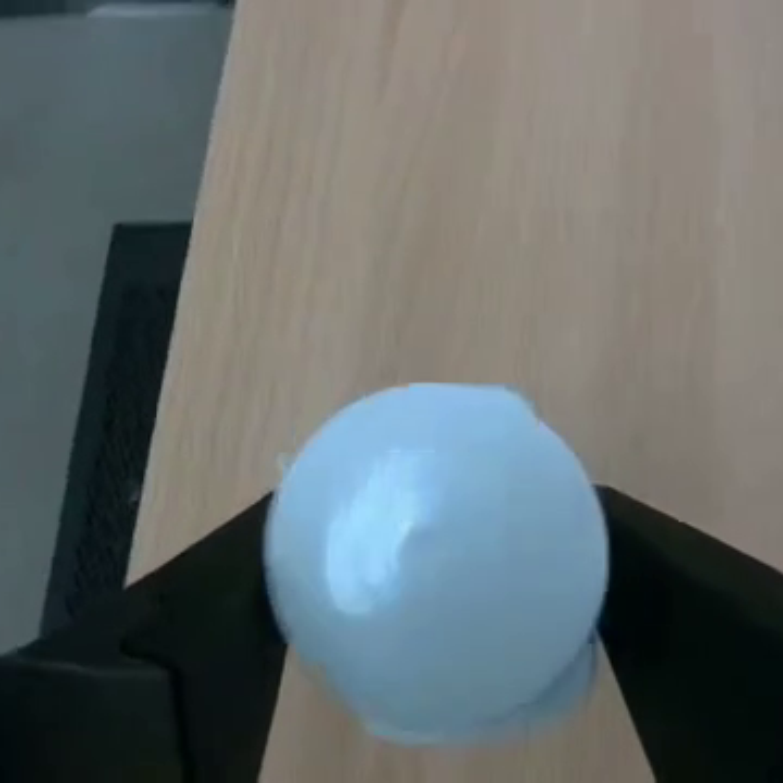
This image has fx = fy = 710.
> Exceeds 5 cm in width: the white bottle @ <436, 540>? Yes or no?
no
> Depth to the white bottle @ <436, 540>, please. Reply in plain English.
Along the camera's viewing axis, the white bottle @ <436, 540> is 3.0 in out.
